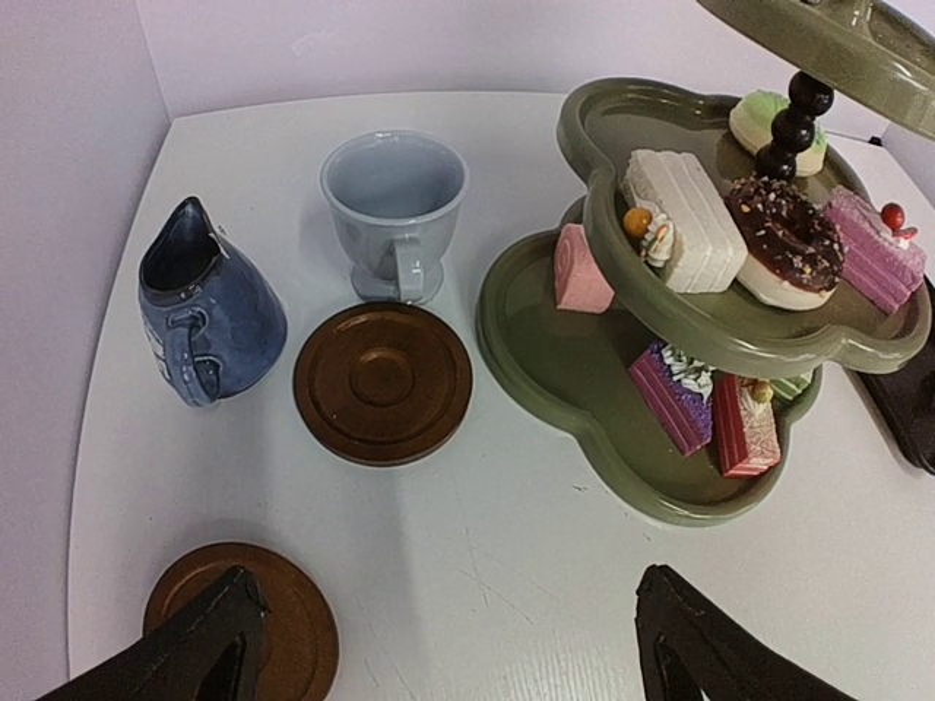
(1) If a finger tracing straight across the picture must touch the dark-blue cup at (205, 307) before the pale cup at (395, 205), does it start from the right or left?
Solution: left
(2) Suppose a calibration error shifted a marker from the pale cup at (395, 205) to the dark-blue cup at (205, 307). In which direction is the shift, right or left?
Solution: left
